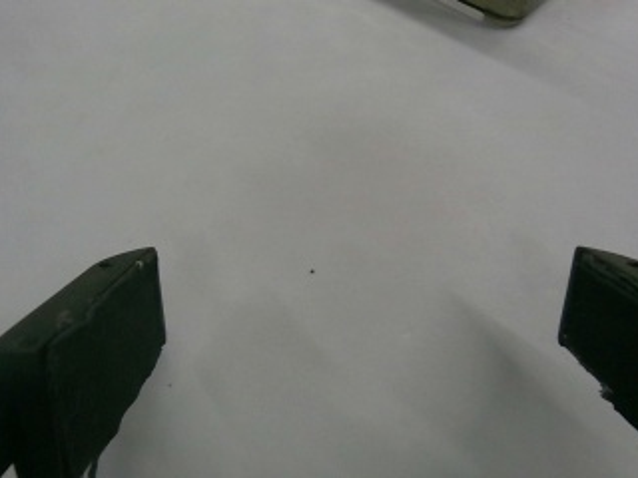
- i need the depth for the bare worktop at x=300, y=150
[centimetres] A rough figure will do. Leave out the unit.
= 14
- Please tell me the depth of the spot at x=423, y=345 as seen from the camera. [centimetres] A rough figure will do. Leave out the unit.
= 11
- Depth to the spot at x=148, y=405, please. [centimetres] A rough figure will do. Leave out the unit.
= 10
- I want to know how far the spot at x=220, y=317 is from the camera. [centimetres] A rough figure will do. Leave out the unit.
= 12
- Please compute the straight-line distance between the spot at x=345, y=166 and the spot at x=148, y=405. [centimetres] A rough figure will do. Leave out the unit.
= 9
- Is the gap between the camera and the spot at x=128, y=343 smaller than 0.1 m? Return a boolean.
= True
